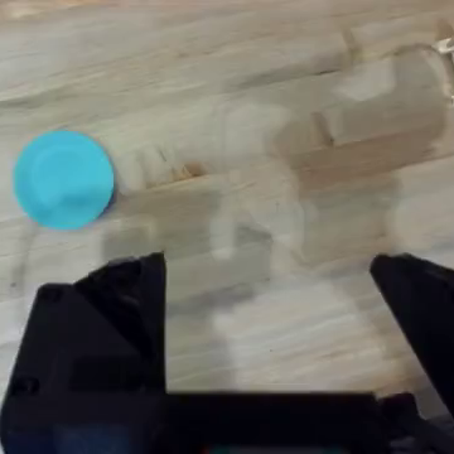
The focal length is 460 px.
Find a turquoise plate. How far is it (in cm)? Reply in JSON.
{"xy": [64, 179], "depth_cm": 53.8}
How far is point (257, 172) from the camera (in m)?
0.56
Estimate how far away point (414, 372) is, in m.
0.57
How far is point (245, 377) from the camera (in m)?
0.56
